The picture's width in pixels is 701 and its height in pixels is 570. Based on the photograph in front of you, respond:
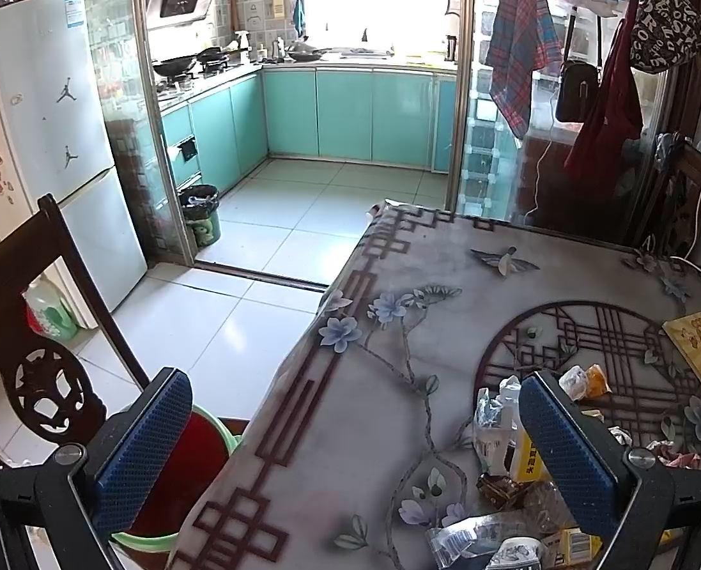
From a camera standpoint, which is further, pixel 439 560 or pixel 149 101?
pixel 149 101

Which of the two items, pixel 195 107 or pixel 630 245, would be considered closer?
pixel 630 245

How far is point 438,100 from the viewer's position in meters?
2.324

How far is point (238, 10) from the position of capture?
2718 millimetres

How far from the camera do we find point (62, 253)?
53.8 centimetres

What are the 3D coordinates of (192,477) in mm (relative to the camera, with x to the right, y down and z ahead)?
(-277, 345, 602)

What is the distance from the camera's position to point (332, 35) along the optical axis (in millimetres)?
2679

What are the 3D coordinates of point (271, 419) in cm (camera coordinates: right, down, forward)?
(-9.5, 16.3, 45.0)

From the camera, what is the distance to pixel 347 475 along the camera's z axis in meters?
0.393

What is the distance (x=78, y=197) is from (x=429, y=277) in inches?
57.94

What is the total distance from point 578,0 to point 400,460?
3.660ft

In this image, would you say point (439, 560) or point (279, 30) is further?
point (279, 30)

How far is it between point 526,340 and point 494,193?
872 millimetres

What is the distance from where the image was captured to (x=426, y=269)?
2.175ft

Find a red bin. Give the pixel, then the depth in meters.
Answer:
[180, 472], 0.609 meters

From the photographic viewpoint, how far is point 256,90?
2.543 m

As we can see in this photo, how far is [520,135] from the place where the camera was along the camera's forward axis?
3.517ft

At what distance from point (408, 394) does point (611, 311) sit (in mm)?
392
